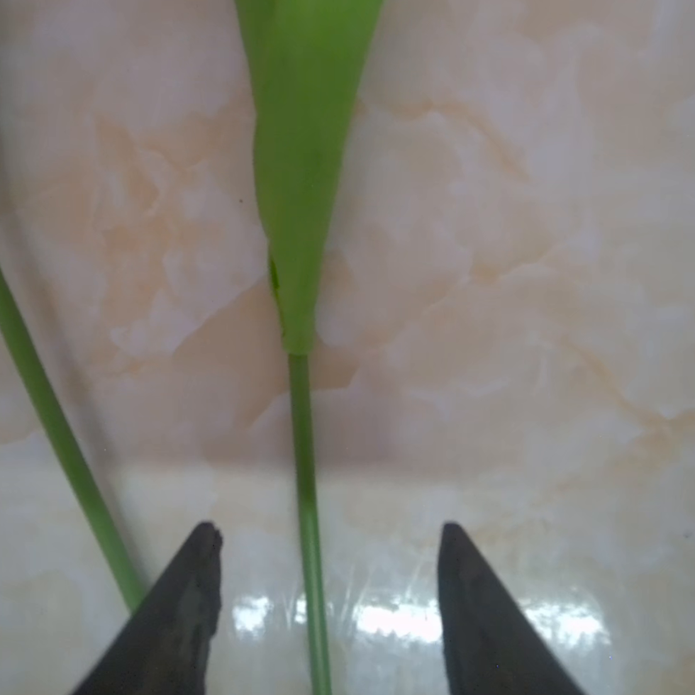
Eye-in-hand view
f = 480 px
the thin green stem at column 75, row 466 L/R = left
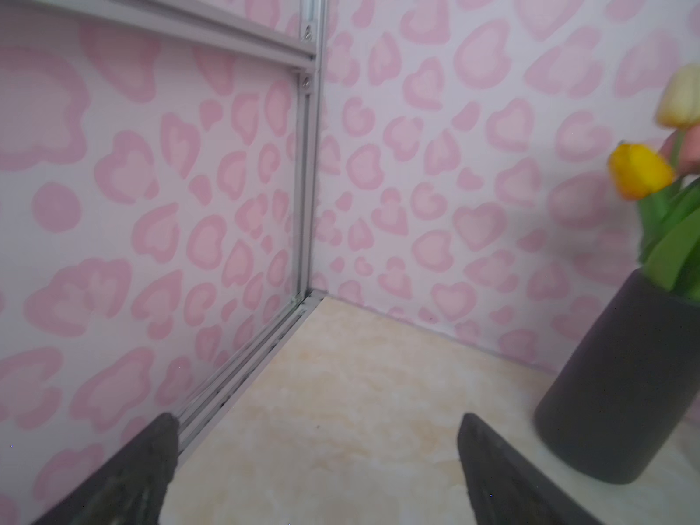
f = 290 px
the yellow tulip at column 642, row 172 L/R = right
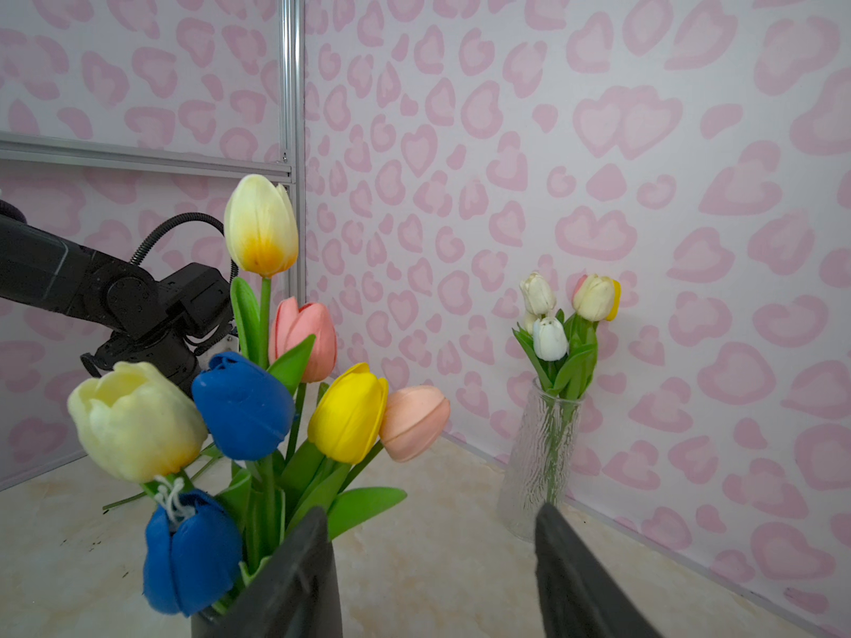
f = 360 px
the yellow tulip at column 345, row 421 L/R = left
